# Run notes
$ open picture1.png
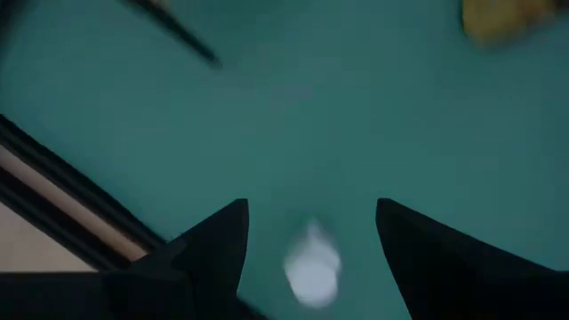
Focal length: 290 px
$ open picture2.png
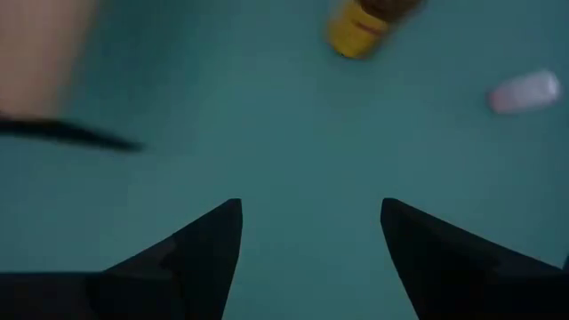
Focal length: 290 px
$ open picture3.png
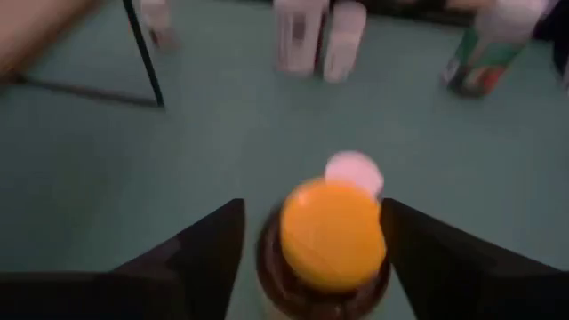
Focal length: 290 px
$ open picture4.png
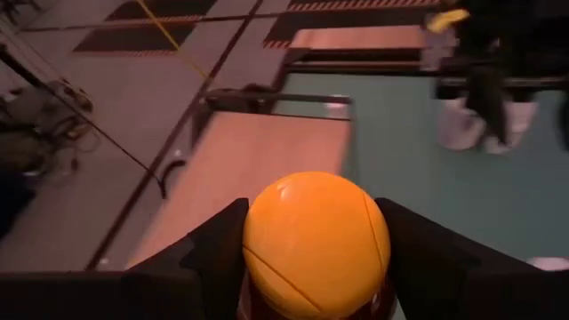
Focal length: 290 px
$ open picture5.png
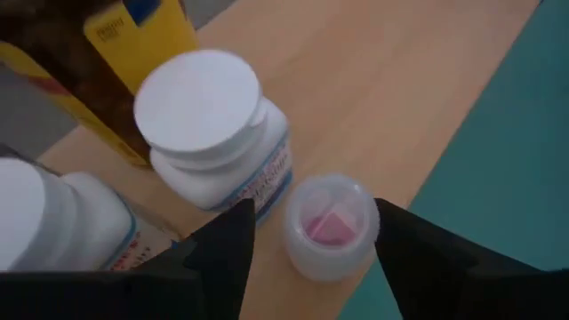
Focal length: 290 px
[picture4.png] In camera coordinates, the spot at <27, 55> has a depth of 128 in.
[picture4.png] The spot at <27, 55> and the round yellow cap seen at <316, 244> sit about 177 in from each other.
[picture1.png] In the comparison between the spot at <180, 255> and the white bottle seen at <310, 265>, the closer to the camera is the spot at <180, 255>.
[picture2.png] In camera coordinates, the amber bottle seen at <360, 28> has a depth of 11 in.
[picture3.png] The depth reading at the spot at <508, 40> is 12 in.
